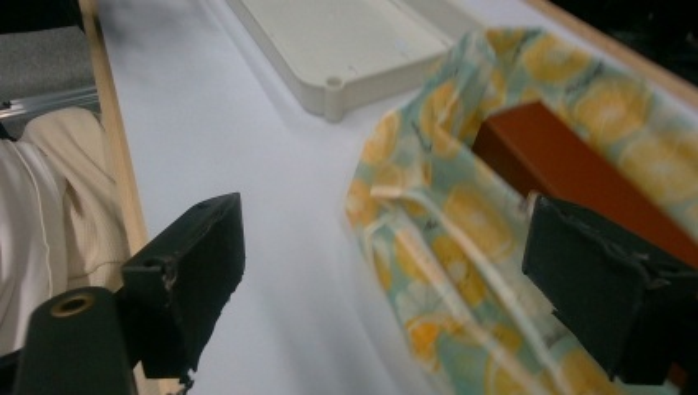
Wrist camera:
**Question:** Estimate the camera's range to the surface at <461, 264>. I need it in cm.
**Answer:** around 21.3 cm

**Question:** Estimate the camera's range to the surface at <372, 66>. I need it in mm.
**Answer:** around 364 mm

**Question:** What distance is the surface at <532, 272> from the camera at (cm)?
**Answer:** around 9.0 cm

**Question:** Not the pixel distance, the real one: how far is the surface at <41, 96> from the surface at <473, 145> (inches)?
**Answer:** around 59.2 in

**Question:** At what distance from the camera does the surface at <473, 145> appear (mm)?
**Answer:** around 269 mm

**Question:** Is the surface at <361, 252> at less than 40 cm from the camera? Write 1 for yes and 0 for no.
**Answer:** 1

